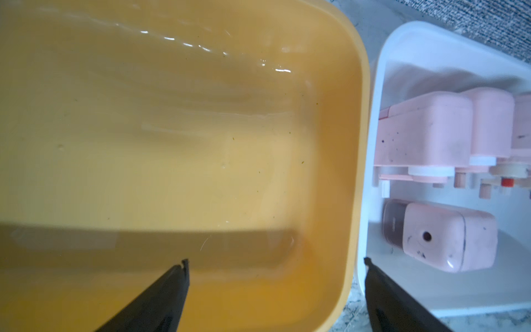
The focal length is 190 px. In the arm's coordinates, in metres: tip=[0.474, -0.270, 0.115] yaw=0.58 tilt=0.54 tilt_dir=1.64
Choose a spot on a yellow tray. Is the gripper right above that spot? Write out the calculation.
Yellow tray: at (183, 115)
Spot straight below the gripper: (244, 220)
Offset right in the image ≈ -0.057 m
Offset up in the image ≈ 0.099 m
Image right, in the arm's axes = (cos(yaw), sin(yaw)) = (cos(0.58), sin(0.58)) = (0.836, 0.548)
Image up, in the arm's axes = (-sin(yaw), cos(yaw)) = (-0.548, 0.836)
Move = offset right × image right + offset up × image up = -0.057 × (0.836, 0.548) + 0.099 × (-0.548, 0.836) = (-0.102, 0.052) m
New position = tip + move = (0.474, -0.270) + (-0.102, 0.052) = (0.372, -0.218) m
Length of the move = √((-0.102)² + 0.052²) = 0.114 m
Lined up (within 0.02 m)? 0.114 ≥ 0.02, so no
